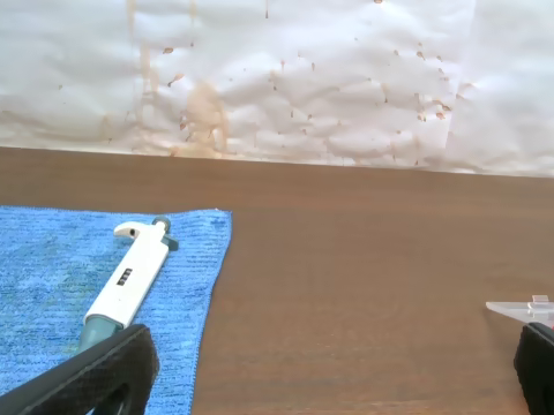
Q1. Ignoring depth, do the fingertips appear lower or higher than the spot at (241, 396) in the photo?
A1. In the photo, the fingertips appear higher than the spot at (241, 396).

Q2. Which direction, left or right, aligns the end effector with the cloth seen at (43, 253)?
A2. I'm going with left.

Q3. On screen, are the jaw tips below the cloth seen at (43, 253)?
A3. Yes.

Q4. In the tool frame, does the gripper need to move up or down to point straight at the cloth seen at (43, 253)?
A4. It's down in the gripper's frame.

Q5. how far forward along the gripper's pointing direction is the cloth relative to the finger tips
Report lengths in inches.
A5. About 8.5 inches, forward only.

